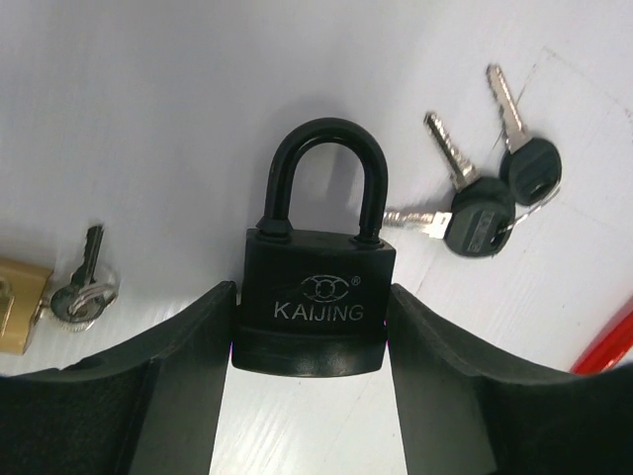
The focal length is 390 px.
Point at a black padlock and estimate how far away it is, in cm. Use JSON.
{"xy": [315, 287], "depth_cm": 12.5}
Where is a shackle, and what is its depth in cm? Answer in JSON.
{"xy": [328, 129], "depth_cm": 12.4}
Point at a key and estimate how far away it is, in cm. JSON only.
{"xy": [530, 172], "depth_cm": 16.0}
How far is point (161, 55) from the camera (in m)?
0.11
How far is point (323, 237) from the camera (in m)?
0.14
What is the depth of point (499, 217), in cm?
15.6
